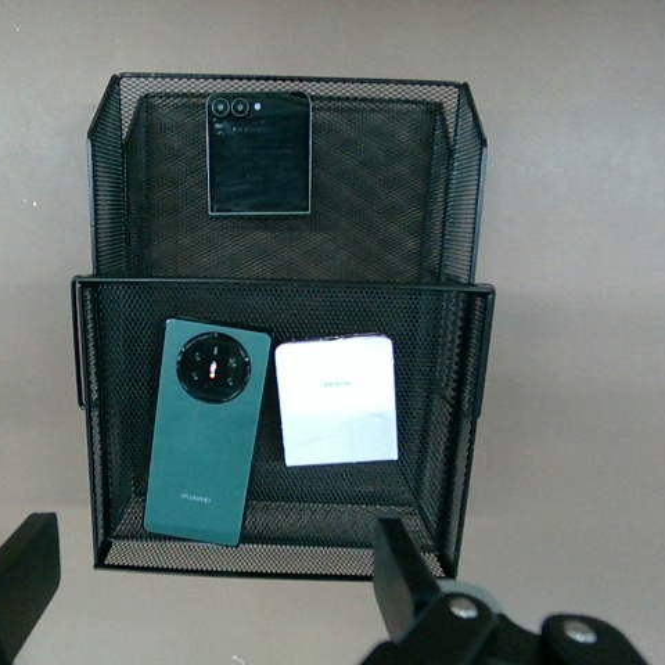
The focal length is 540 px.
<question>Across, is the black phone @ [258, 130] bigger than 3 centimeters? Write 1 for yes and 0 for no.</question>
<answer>1</answer>
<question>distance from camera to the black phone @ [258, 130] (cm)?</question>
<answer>Roughly 37.0 centimeters</answer>
